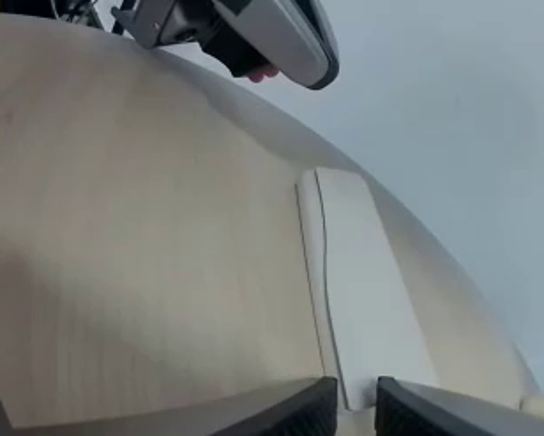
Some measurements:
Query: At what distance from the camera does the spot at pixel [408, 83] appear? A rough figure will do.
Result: 21 inches
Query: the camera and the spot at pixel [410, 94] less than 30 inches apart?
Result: Yes
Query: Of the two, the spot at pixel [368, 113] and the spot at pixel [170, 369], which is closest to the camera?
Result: The spot at pixel [170, 369]
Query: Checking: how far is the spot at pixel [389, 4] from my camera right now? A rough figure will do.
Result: 20 inches
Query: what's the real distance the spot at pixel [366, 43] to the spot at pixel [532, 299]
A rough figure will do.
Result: 30 inches
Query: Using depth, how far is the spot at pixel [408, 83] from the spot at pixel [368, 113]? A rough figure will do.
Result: 5 inches
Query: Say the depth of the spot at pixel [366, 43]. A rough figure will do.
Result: 23 inches
